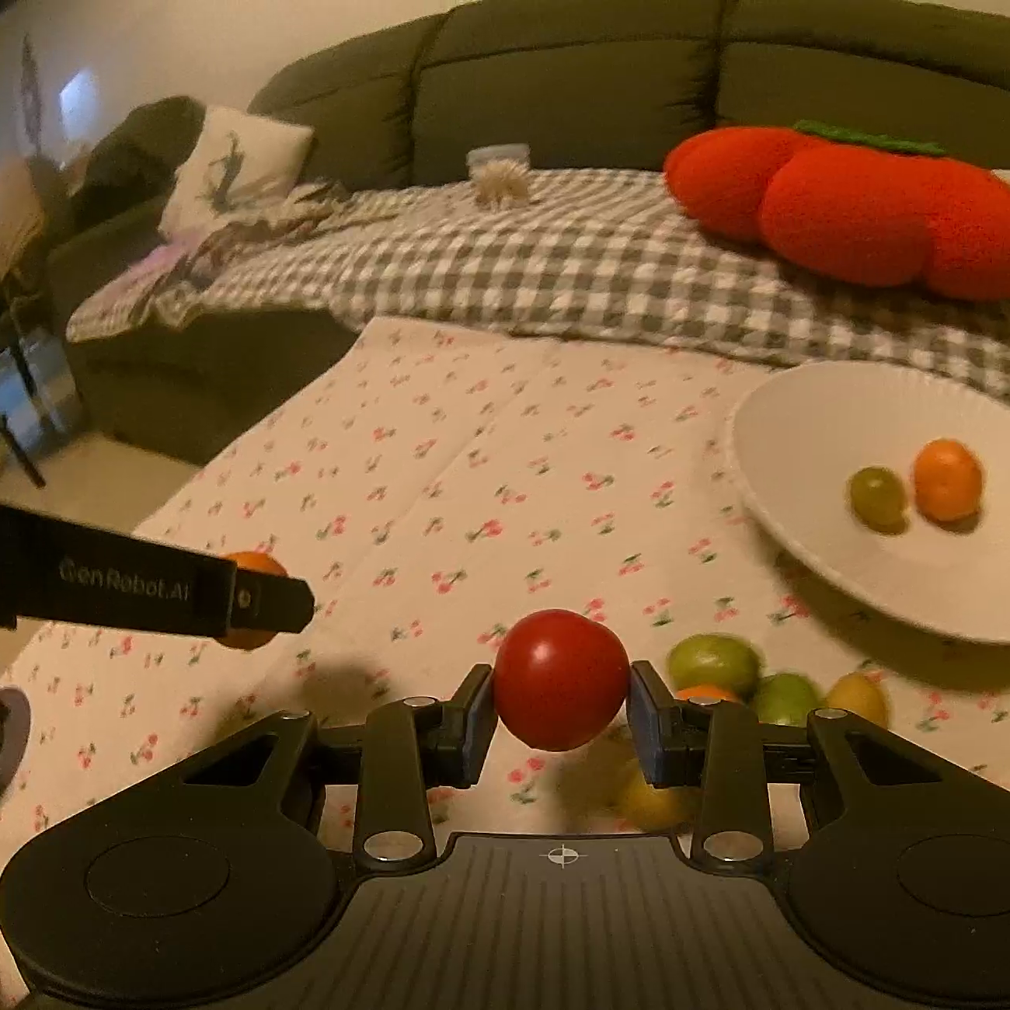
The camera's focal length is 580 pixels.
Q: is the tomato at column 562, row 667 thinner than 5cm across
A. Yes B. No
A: A
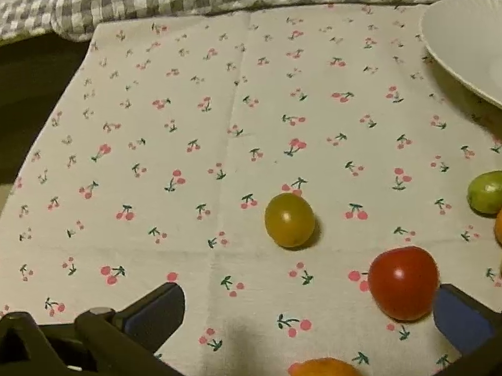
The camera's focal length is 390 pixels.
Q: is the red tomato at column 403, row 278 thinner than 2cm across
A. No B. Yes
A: A
